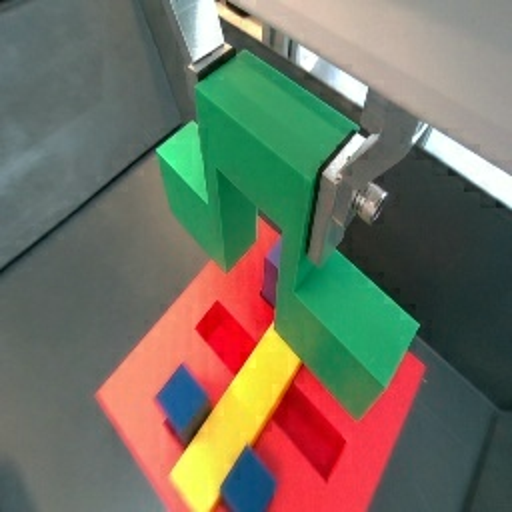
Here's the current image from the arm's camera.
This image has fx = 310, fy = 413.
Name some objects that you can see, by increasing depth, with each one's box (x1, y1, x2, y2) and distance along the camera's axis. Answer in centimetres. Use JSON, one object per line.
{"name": "blue block", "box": [220, 446, 276, 512], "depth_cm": 21.5}
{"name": "blue block", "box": [156, 364, 212, 446], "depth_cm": 23.9}
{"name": "yellow block", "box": [170, 324, 300, 512], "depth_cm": 26.1}
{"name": "purple block", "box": [260, 240, 282, 306], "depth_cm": 29.5}
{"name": "red board", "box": [96, 222, 424, 512], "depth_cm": 30.4}

